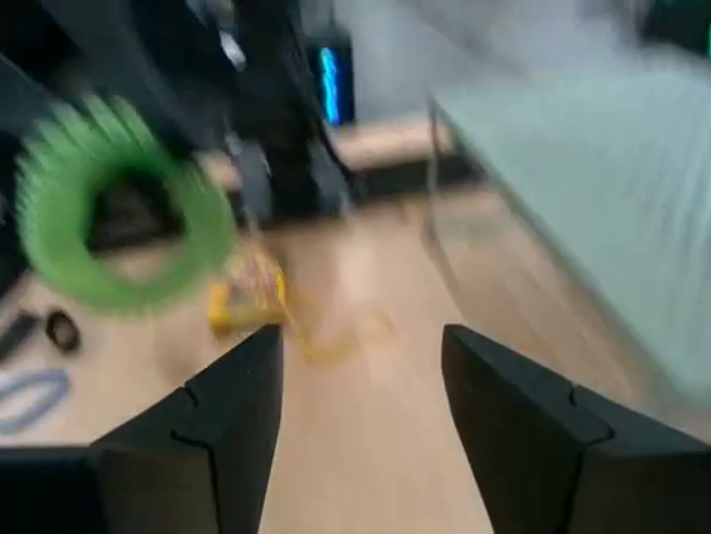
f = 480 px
For the point at (x=593, y=150) versus the point at (x=615, y=281), the deeper object is the point at (x=593, y=150).
Looking through the camera, the point at (x=439, y=39) is about 3.518 m away.
The point at (x=251, y=341) is at a depth of 0.091 m.
Relative to the camera, the point at (x=258, y=100) sits at a depth of 0.462 m.
The distance between the lens and the point at (x=557, y=200) is 0.303 m.
From the point at (x=116, y=358) to the point at (x=439, y=39) it is 3.640 m.
The depth of the point at (x=116, y=358) is 0.423 m.
Taking depth into account, the point at (x=557, y=200) and the point at (x=615, y=281) are 0.073 m apart.
